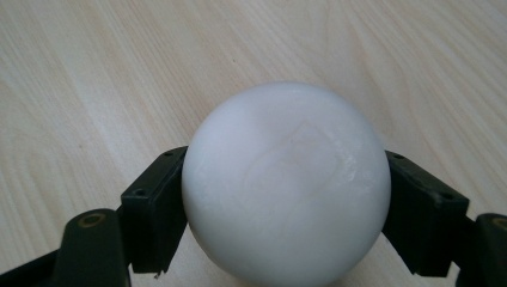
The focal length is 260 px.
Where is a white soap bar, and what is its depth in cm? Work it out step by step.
Position in the image: (287, 179)
Endpoints: (182, 184), (389, 184)
Apparent span = 389 - 182 = 207 px
Actual span ≈ 5.9 cm
Depth = focal length * actual span / apparent span = 260 * 5.9 / 207 = 7.4 cm
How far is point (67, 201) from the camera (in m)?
0.133
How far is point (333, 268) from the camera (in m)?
0.068
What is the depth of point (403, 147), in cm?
13.9
